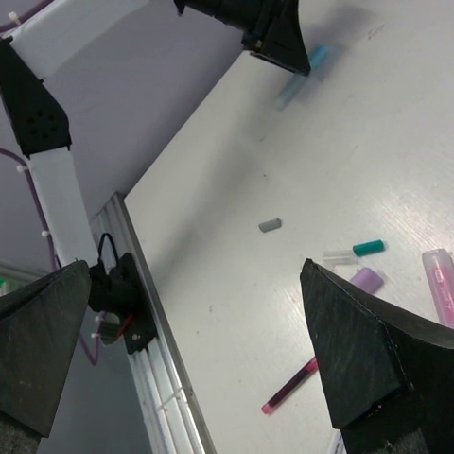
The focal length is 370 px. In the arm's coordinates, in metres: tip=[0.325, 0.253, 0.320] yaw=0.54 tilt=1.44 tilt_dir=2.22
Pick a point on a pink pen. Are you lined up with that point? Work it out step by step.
Pink pen: at (446, 290)
Going straight down, the gripper lands at: (421, 367)
Offset right in the picture ≈ 0.042 m
Offset up in the picture ≈ 0.061 m
Picture right, in the arm's axes = (cos(yaw), sin(yaw)) = (cos(0.54), sin(0.54)) = (0.858, 0.514)
Picture up, in the arm's axes = (-sin(yaw), cos(yaw)) = (-0.514, 0.858)
Move = offset right × picture right + offset up × picture up = 0.042 × (0.858, 0.514) + 0.061 × (-0.514, 0.858) = (0.005, 0.074) m
New position = tip + move = (0.325, 0.253) + (0.005, 0.074) = (0.330, 0.327) m
Distance to move = √(0.005² + 0.074²) = 0.074 m
Lined up (within 0.02 m)? 0.074 ≥ 0.02, so no
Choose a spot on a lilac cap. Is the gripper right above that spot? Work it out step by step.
Lilac cap: at (366, 278)
Going straight down, the gripper lands at: (421, 367)
Offset right in the picture ≈ -0.025 m
Offset up in the picture ≈ 0.090 m
Picture right, in the arm's axes = (cos(yaw), sin(yaw)) = (cos(0.54), sin(0.54)) = (0.858, 0.514)
Picture up, in the arm's axes = (-sin(yaw), cos(yaw)) = (-0.514, 0.858)
Move = offset right × picture right + offset up × picture up = -0.025 × (0.858, 0.514) + 0.090 × (-0.514, 0.858) = (-0.068, 0.064) m
New position = tip + move = (0.325, 0.253) + (-0.068, 0.064) = (0.257, 0.317) m
Distance to move = √((-0.068)² + 0.064²) = 0.093 m
Lined up (within 0.02 m)? 0.093 ≥ 0.02, so no
